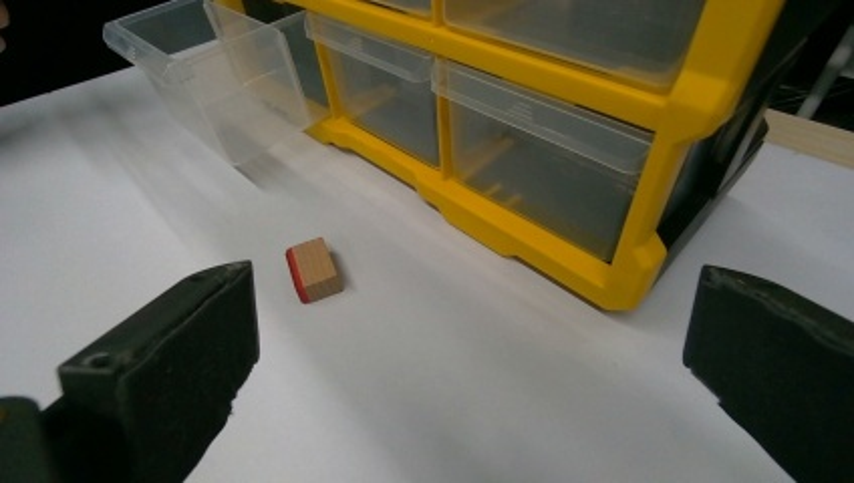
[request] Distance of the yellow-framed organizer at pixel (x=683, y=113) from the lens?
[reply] Roughly 0.147 meters from the viewpoint.
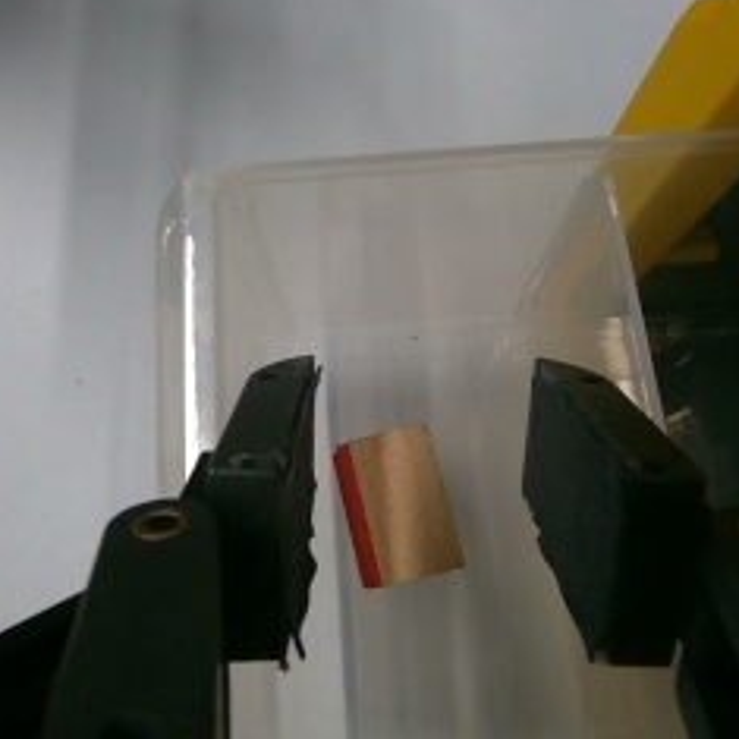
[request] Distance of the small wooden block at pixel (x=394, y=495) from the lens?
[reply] Roughly 0.165 meters from the viewpoint.
